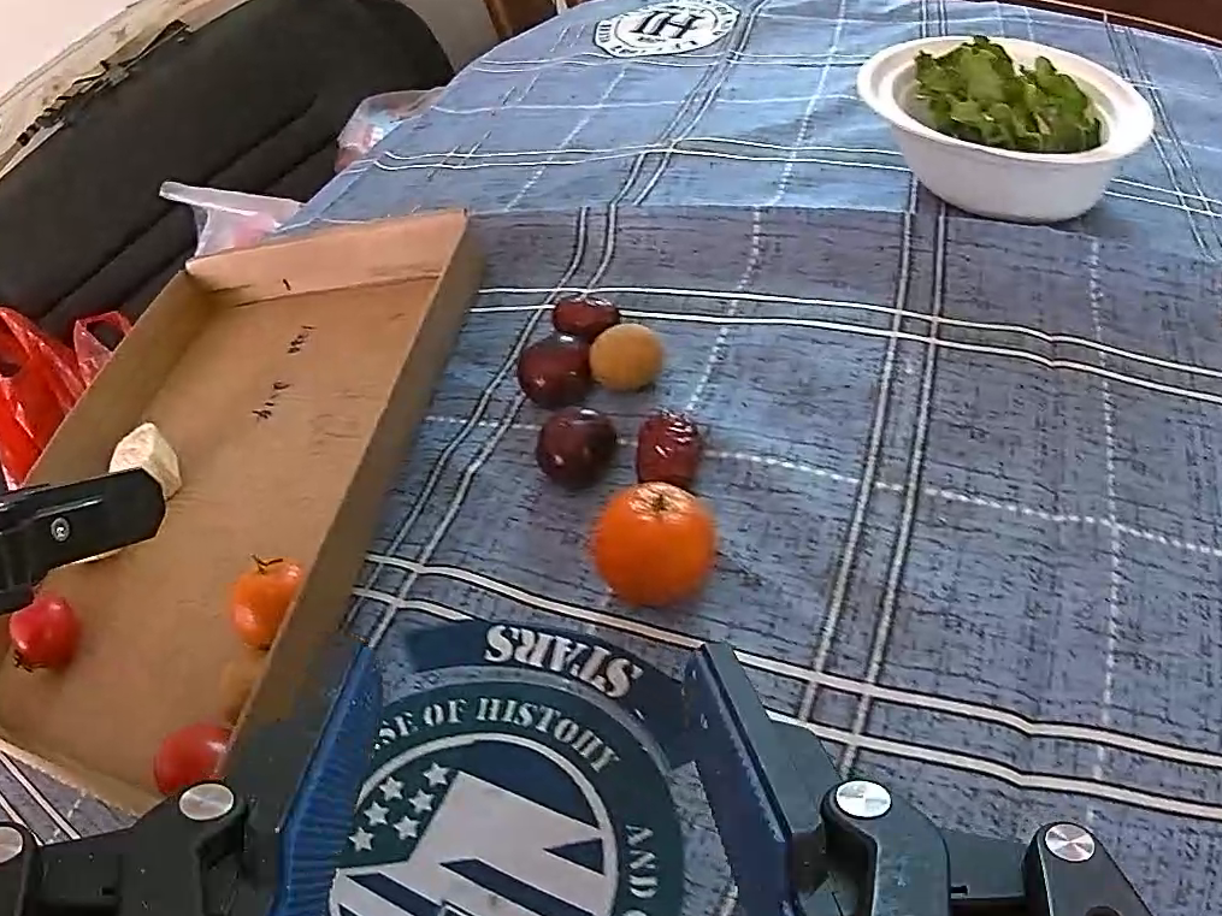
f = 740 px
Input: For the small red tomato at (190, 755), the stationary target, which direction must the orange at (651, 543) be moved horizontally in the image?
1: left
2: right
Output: 1
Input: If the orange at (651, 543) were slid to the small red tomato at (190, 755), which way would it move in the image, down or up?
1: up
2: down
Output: 2
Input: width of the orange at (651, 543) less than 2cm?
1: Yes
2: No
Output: 2
